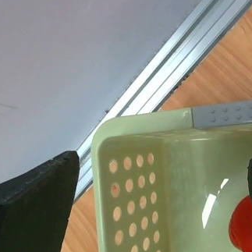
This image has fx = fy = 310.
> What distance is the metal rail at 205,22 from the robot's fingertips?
6.8 inches
